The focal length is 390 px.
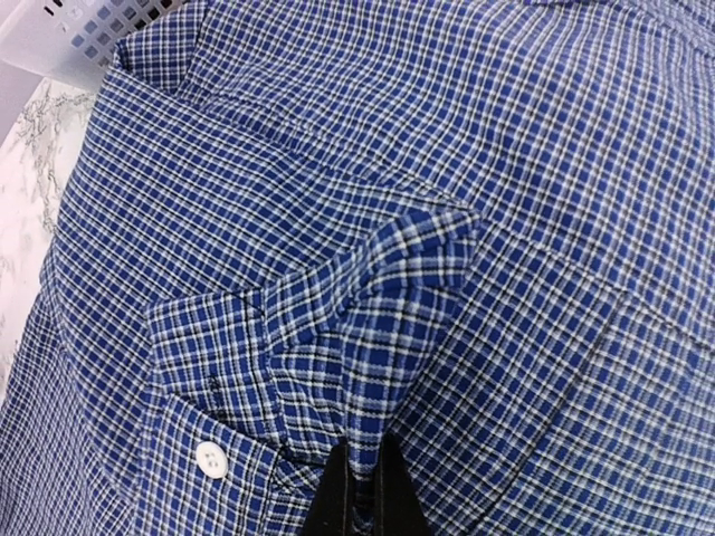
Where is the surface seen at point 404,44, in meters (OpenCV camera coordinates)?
(0.025, -0.096, 0.147)

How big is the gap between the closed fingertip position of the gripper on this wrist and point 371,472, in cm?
1.7

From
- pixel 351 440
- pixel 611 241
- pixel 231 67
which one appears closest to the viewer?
pixel 351 440

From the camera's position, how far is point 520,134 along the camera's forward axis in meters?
0.126

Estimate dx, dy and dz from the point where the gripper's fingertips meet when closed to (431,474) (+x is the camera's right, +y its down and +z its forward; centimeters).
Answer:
(2.6, 1.5, 1.5)

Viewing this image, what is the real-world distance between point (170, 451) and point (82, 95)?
0.940 ft

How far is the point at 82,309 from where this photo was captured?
0.451ft

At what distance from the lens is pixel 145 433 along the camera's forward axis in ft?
0.407

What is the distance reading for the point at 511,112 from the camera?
0.128m

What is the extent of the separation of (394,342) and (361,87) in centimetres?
11.3

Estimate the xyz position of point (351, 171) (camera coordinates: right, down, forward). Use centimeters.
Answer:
(0.1, -3.6, 14.3)

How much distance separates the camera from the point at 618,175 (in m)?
0.112

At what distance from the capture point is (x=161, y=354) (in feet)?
0.422

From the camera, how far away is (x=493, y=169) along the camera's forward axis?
0.129 m

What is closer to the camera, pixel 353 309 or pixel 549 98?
pixel 353 309

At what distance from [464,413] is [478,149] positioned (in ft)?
0.303

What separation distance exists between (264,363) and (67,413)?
0.138m

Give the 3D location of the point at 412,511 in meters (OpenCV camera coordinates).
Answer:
(0.012, 0.048, 0.063)

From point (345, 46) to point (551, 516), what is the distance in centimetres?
20.4

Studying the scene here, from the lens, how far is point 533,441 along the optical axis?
0.102 m

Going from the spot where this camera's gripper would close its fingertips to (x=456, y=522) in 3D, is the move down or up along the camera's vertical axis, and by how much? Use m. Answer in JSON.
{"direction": "down", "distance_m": 0.030}

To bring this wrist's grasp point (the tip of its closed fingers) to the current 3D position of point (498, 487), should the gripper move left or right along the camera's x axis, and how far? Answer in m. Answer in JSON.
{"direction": "right", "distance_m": 0.046}

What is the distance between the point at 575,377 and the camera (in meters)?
0.102

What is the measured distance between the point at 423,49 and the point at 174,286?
14.0 centimetres

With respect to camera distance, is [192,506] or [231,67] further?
[231,67]

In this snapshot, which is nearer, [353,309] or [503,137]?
[353,309]

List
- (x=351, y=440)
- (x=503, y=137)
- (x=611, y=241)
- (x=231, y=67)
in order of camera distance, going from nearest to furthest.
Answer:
(x=351, y=440), (x=611, y=241), (x=503, y=137), (x=231, y=67)
